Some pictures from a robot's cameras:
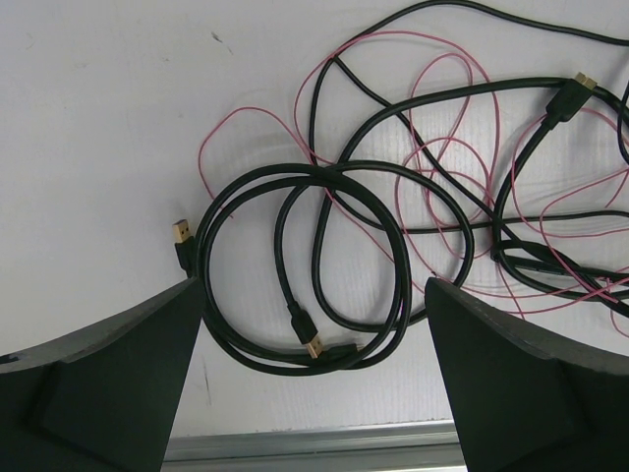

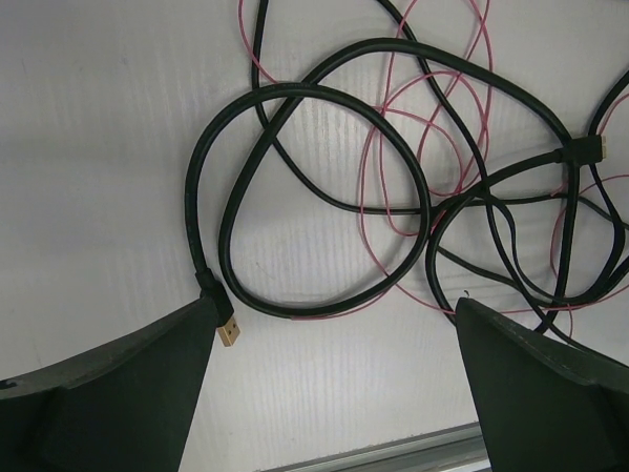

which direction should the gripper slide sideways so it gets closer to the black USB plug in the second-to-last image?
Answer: Right.
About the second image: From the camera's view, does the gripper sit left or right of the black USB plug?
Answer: Right.
